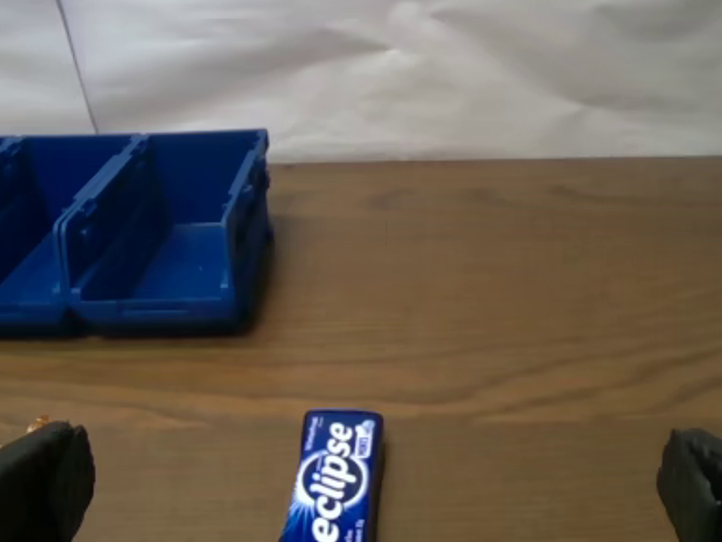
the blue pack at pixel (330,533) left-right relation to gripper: left
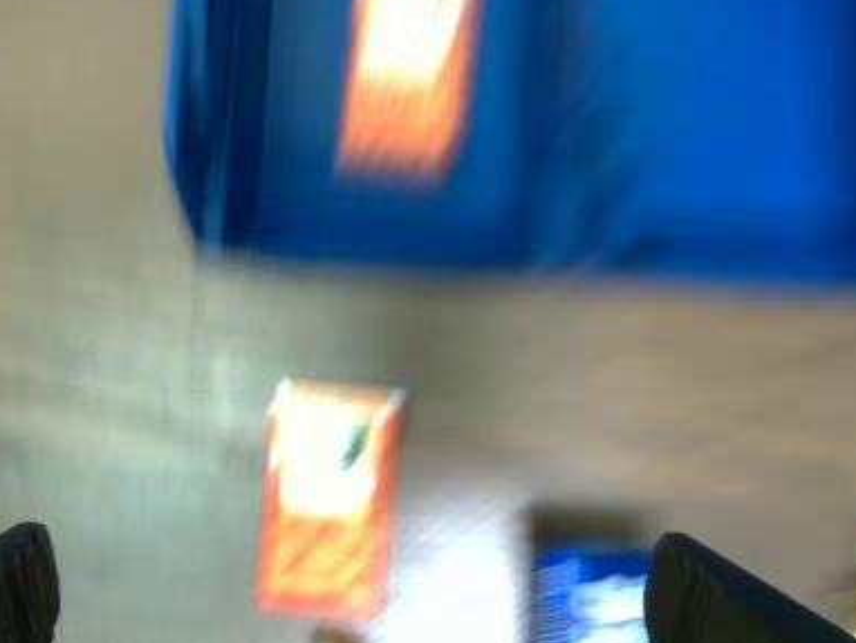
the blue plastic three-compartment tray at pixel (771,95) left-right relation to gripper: right
